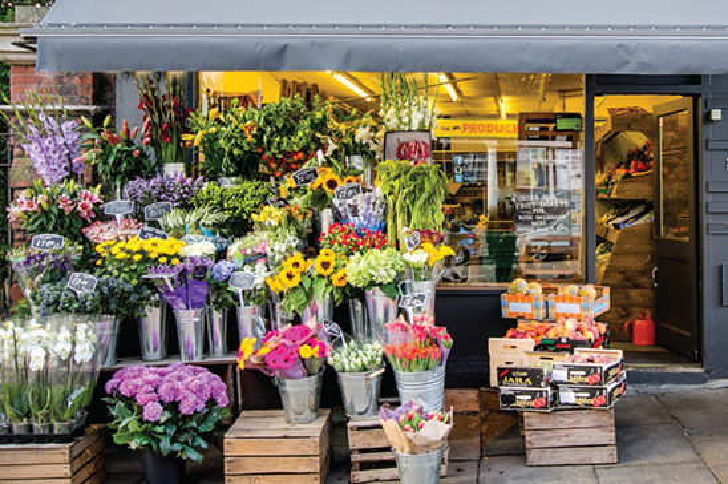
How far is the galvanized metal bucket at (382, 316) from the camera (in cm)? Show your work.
Edges: (373, 287), (382, 344)
True span ≈ 37.7 cm
Span in pixels = √((382 - 373)² + (344 - 287)²) = 58 px
Focal length ≈ 800 px
Distance = focal length × true span / span in pixels = 800 × 37.7 / 58 = 520.0 cm
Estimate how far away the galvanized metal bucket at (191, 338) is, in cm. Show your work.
Edges: (188, 309), (191, 361)
True span ≈ 33.4 cm
Span in pixels = √((191 - 188)² + (361 - 309)²) = 52 px
Distance = focal length × true span / span in pixels = 800 × 33.4 / 52 = 513.8 cm
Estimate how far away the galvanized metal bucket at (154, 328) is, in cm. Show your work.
Edges: (152, 305), (152, 361)
True span ≈ 36.5 cm
Span in pixels = 361 - 305 = 56 px
Distance = focal length × true span / span in pixels = 800 × 36.5 / 56 = 521.4 cm
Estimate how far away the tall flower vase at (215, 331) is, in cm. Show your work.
Edges: (216, 308), (217, 356)
True span ≈ 31.4 cm
Span in pixels = √((217 - 216)² + (356 - 308)²) = 48 px
Distance = focal length × true span / span in pixels = 800 × 31.4 / 48 = 523.3 cm
